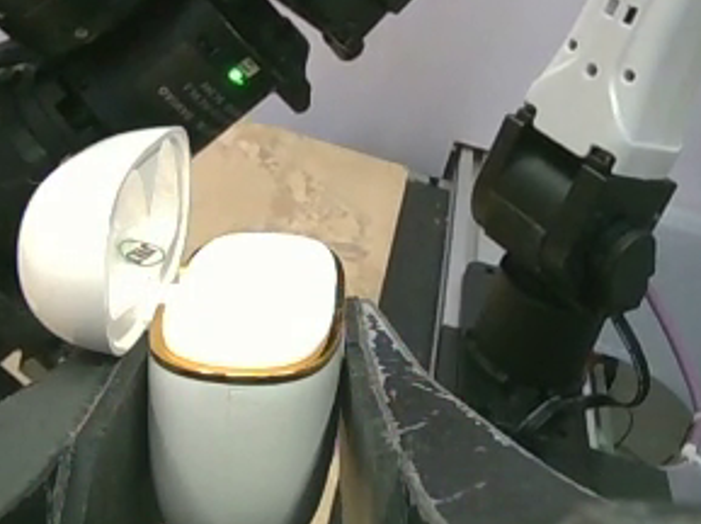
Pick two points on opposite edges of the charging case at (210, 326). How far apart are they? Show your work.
Physical size ≈ 5.2 cm
Endpoints: (98, 145), (319, 501)
Size in the image = √((319 - 98)² + (501 - 145)²) = 419 px
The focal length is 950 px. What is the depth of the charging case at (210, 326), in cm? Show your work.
Distance = focal length × physical size / size in the image = 950 × 5.2 / 419 = 11.8 cm
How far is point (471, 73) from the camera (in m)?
0.76
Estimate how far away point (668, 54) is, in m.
0.41
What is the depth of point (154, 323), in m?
0.11
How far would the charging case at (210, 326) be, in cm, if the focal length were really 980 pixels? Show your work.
Distance = focal length × physical size / size in the image = 980 × 5.2 / 419 = 12.2 cm
